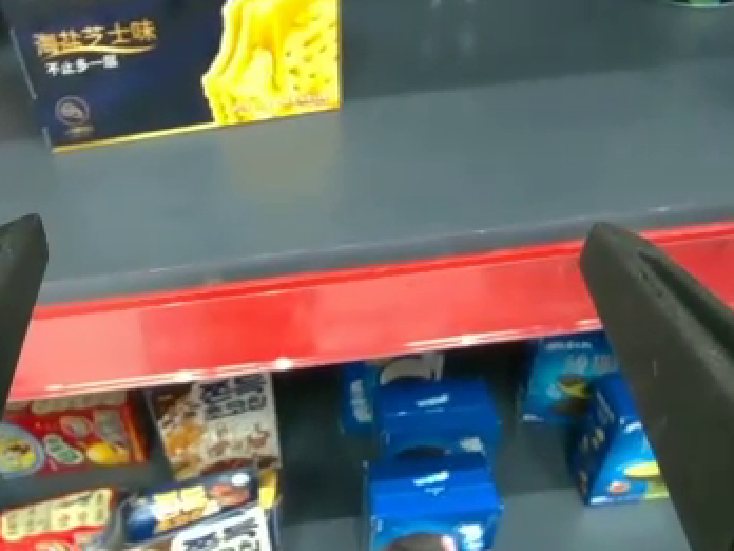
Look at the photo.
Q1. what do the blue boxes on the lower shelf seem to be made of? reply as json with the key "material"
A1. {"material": "cardboard"}

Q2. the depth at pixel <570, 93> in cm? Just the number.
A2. 38.6

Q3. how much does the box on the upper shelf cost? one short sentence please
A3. i can't tell its price from the photo.

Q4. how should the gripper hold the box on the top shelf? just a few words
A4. grip gently, don't crush it

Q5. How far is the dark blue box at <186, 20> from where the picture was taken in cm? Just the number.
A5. 30.7

